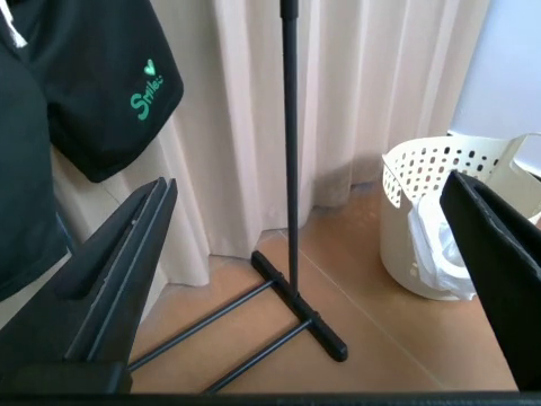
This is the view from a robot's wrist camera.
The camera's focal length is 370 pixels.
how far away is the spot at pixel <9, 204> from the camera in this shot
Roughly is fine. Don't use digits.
Thirty-six centimetres.
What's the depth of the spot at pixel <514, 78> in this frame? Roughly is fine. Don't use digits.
One hundred twenty-two centimetres.
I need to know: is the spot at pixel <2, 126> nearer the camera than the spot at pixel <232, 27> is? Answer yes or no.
Yes.
